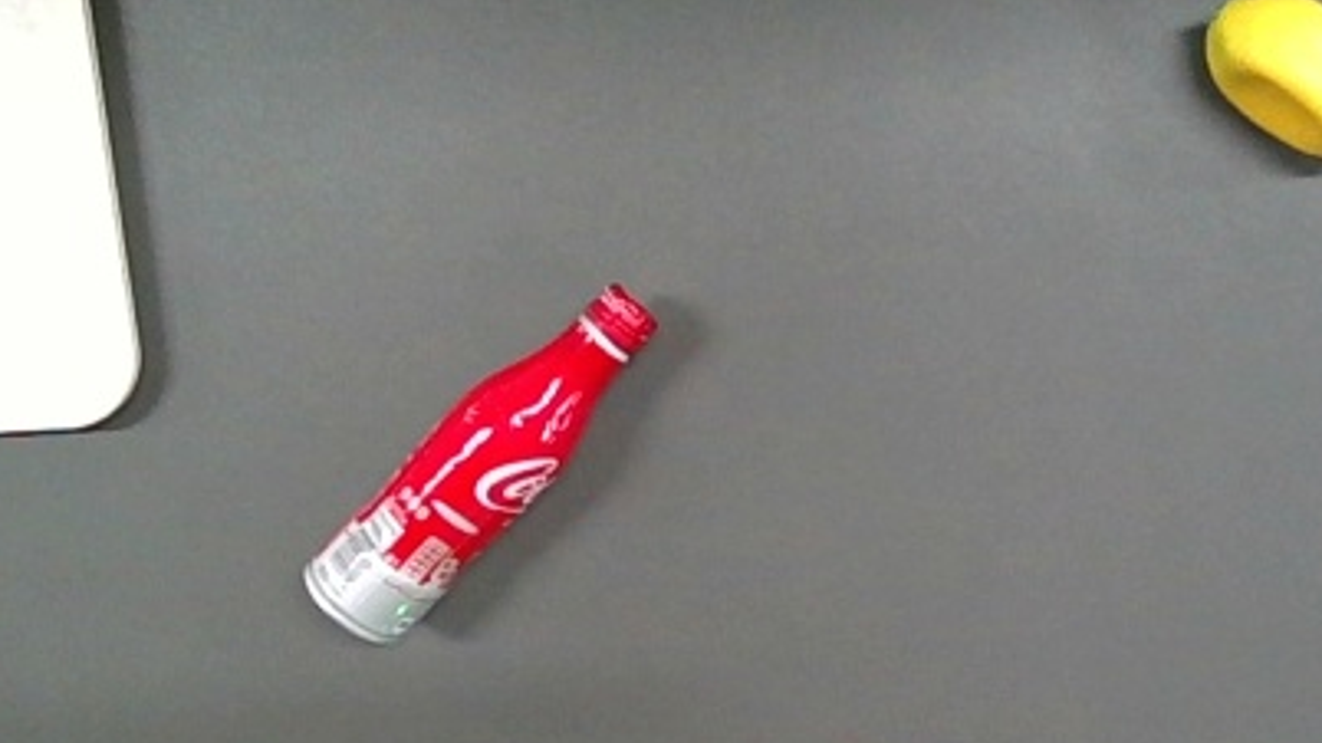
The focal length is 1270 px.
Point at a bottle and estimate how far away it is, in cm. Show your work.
Pixel: (501, 442)
Edge pixels: (340, 621), (633, 301)
Size in the image = sqrt((633 - 340)**2 + (621 - 301)**2) = 434 px
Actual size ~ 18.5 cm
Depth = focal length * actual size / size in the image = 1270 * 18.5 / 434 = 54.1 cm
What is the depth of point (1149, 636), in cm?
58.5
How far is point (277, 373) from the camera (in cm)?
57.8
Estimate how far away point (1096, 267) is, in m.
0.561
